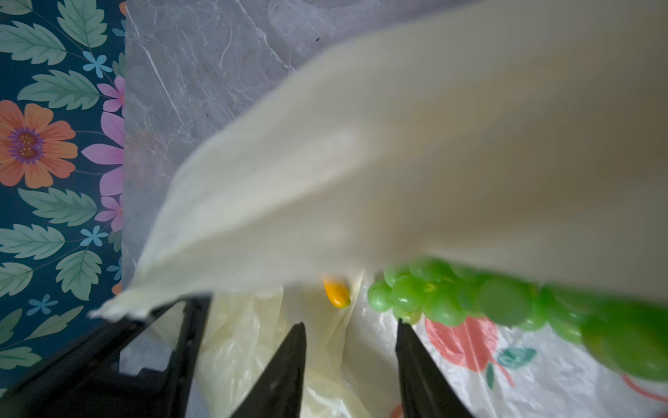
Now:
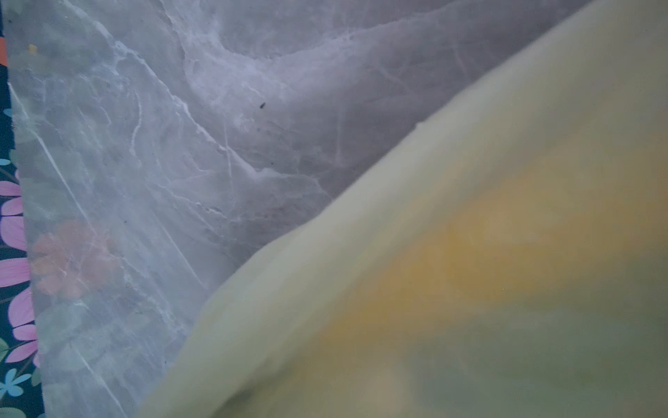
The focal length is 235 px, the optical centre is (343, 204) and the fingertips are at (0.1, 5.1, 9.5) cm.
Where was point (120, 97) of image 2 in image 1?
[217, 25]
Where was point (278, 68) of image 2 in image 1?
[332, 15]
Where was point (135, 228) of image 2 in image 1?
[214, 119]
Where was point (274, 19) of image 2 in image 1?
out of view
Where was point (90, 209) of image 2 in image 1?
[180, 105]
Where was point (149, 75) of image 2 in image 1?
[241, 11]
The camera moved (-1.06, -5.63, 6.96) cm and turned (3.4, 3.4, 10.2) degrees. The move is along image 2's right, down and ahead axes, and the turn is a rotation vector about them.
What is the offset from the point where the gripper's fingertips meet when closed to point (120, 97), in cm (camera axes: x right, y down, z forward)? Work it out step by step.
Same point in image 1: (217, 25)
Lens distortion: small
With the camera's turn undone = (217, 25) rotated by (-3.4, -3.4, -10.2) degrees = (175, 66)
Disparity in x = 175 - 120 = 55 px
Pixels from centre = 175 - 343 = -168 px
Depth = (focal length * move right - pixels from centre * move ahead) / disparity = (235 * (-1.06) - (-168) * 6.96) / 55 = (-249.1 - (-1169.28)) / 55 = 920.18 / 55 = 16.7 cm
Right of the camera: about -16.0 cm
Down from the camera: about -7.2 cm
Offset = (right, down, depth) - fingertips = (-16.0, -7.2, 16.7) - (0.1, 5.1, 9.5) = (-16.1, -12.3, 7.2) cm
If I closed now, would that point be between the fingertips? no
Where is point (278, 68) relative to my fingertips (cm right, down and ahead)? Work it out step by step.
Same point in image 1: (332, 15)
Lens distortion: small, but non-square pixels can throw off triangulation
Depth by eye: about 11.4 cm
Right of the camera: about -3.2 cm
Down from the camera: about -6.2 cm
Offset = (right, down, depth) - fingertips = (-3.2, -6.2, 11.4) - (0.1, 5.1, 9.5) = (-3.3, -11.3, 1.9) cm
If I closed now, would that point be between the fingertips? no
